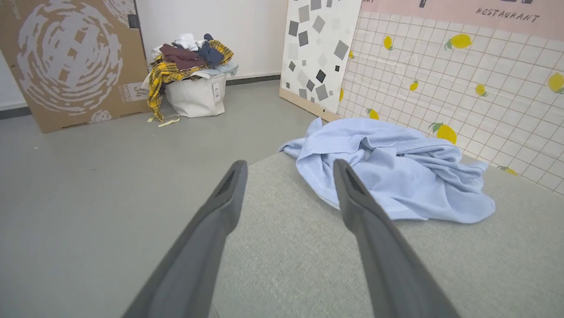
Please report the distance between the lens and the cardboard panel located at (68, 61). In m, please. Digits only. 0.944
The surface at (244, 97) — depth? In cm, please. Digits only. 167.5
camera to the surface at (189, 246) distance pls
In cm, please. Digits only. 6.4
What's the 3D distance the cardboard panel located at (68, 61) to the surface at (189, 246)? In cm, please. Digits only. 139.1
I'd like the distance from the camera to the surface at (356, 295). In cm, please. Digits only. 22.4
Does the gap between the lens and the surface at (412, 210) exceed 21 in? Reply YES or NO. NO
